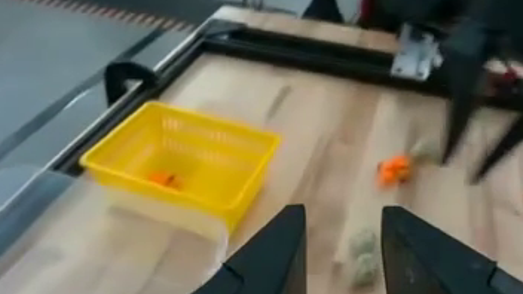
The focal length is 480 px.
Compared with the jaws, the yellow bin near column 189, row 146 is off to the left.
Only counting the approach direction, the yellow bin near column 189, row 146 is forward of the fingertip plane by 38.2 centimeters.
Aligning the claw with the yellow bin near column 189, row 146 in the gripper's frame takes 13.0 centimeters to the left and 12.2 centimeters down.
